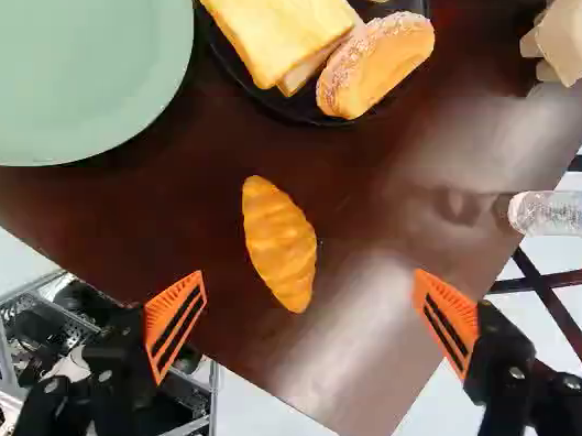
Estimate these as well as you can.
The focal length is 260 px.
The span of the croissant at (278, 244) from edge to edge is 6.6cm.
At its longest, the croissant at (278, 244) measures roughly 12.4cm.
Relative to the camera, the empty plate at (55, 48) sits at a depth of 21.2cm.
